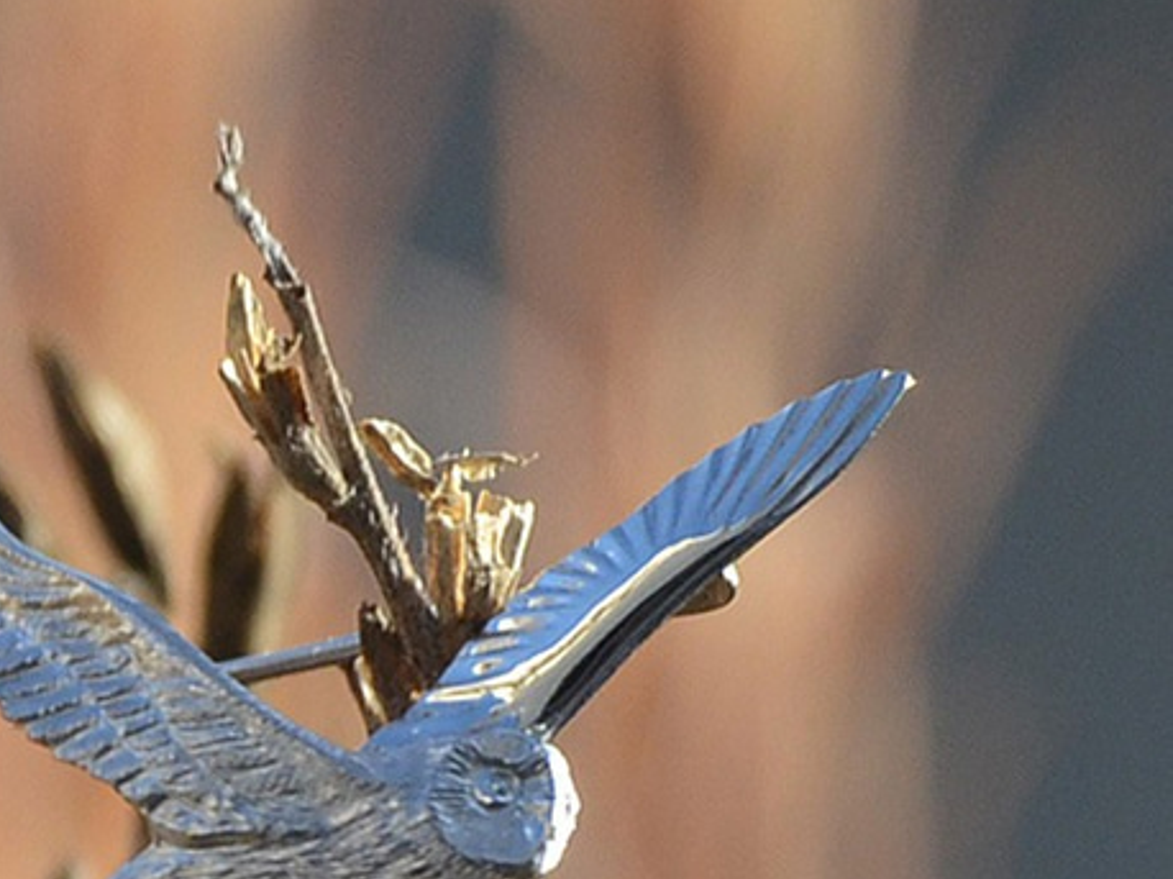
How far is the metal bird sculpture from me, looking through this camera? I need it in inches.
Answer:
9.6
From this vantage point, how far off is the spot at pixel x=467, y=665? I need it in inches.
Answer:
9.9
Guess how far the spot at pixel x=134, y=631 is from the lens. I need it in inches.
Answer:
9.7
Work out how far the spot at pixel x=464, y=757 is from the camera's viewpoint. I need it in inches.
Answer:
9.6
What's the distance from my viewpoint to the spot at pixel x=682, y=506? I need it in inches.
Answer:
10.1
